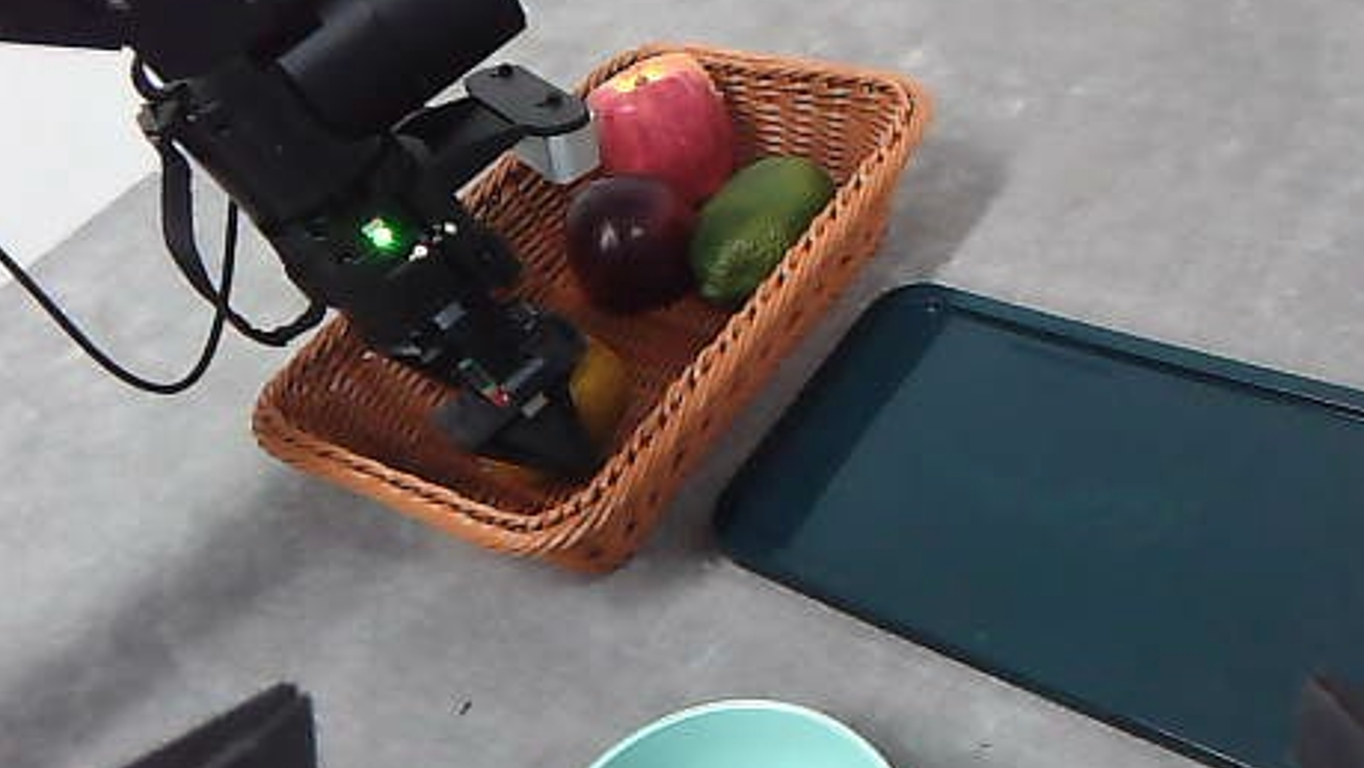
Q: If this photo were rotated 90 degrees counterclockwise, would the dark tray near (1151, 532) end up nearer the bottom or top?
A: Top.
Q: In standard image coordinates, is the x value of the dark tray near (1151, 532) greater than half the image width?
A: Yes.
Q: With x increasing rightward, is the step dx from the image centre to the wicker basket near (348, 413) positive?
A: No.
Q: If this photo were mirrored left to right, would the part of the wicker basket near (348, 413) end up on the right half?
A: Yes.
